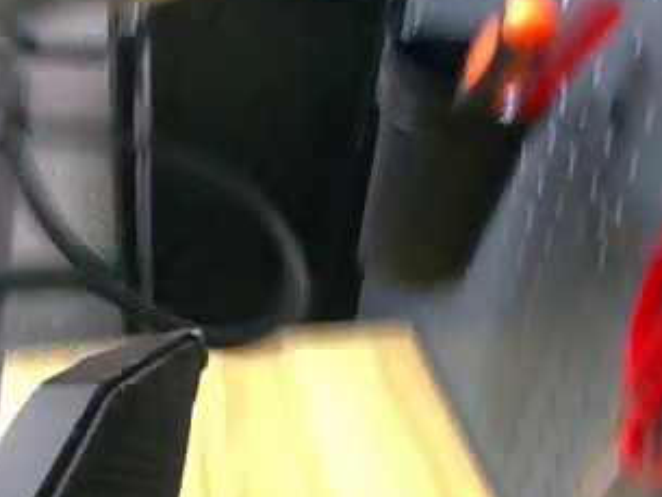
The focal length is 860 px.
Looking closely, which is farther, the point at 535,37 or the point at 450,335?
the point at 450,335

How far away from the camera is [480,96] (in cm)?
34.9

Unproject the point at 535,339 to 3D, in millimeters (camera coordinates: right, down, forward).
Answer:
(109, 49, 446)

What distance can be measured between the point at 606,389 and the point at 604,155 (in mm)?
107

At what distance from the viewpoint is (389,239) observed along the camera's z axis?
39.8 cm

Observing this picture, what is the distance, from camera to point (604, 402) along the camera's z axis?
1.254ft

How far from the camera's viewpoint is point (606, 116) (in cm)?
37.4

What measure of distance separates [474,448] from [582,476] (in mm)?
132

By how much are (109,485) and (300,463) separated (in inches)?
17.83

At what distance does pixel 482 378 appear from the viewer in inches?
20.21

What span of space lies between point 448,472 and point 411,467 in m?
0.02

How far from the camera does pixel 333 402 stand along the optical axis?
1.866 feet

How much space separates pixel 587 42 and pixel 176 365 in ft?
0.94

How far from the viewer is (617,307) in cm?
36.9

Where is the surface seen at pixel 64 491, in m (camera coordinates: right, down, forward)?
(-0.022, 0.020, 0.072)

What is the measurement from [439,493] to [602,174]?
0.23 metres

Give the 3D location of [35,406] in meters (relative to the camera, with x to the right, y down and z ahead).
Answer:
(-0.027, 0.015, 0.082)

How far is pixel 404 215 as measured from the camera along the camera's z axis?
38.7 centimetres

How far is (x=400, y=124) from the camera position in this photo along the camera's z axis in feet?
1.20
